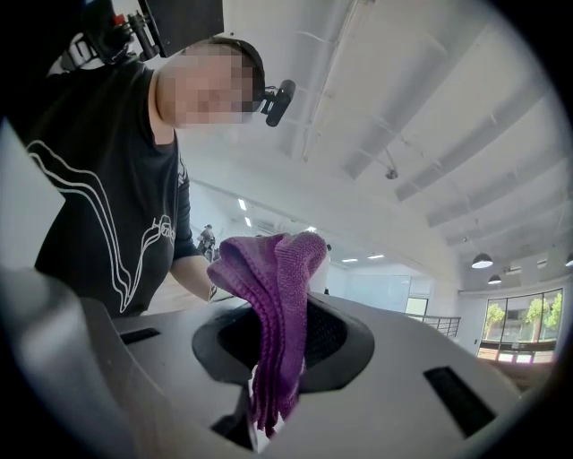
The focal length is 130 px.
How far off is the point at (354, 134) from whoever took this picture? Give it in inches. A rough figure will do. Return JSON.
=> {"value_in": 80}
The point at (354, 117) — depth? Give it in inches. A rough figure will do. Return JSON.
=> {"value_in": 69}
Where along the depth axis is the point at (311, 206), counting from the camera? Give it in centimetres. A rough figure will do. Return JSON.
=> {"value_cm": 275}
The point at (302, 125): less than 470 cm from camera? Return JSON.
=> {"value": true}
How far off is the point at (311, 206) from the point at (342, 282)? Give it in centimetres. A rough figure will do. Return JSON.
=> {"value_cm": 585}
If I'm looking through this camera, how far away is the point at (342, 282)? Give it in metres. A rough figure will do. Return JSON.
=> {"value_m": 6.64}
